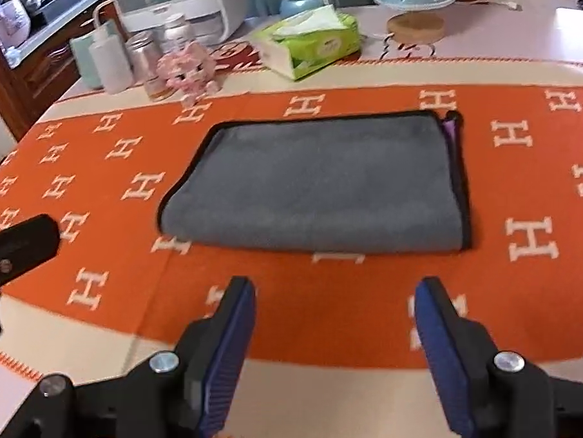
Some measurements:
Operator: If the camera pans steadily, which direction, left or right, keeps the pink toy in view the longest?
Robot: left
Operator: If you faced the camera, which of your ears, right or left, would be farther from the pink toy?
Robot: left
